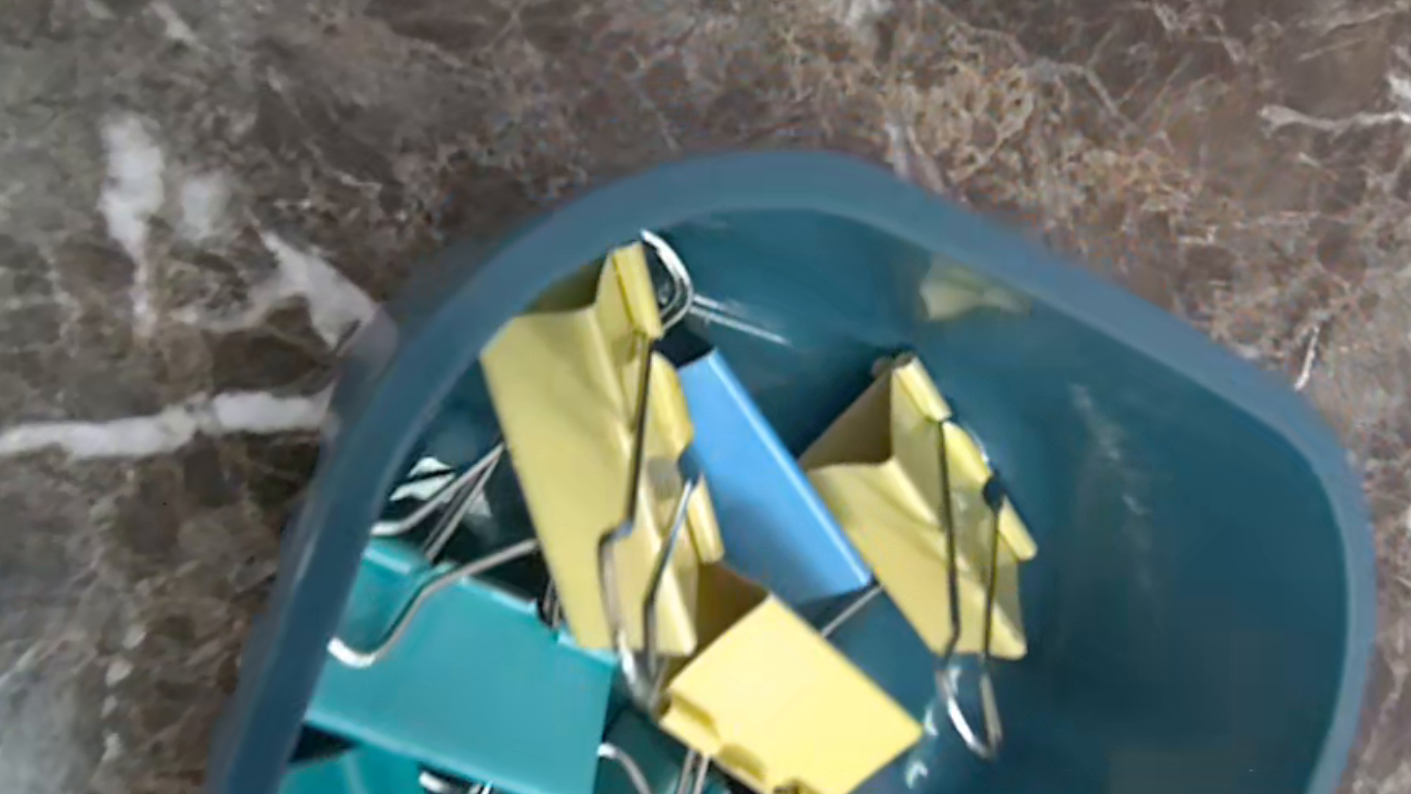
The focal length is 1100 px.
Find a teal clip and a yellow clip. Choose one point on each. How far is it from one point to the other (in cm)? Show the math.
Teal clip: pixel (457, 683), depth ≈ 15.6 cm
Yellow clip: pixel (892, 467), depth ≈ 18.0 cm
Gap across the image ≈ 7.3 cm
Depth gap = 18.0 − 15.6 = 2.4 cm
Total distance = √(gap across the image² + depth gap²) = √(7.3² + 2.4²) = 7.7 cm
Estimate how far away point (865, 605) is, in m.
0.189
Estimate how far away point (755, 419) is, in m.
0.170
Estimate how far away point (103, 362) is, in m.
0.151
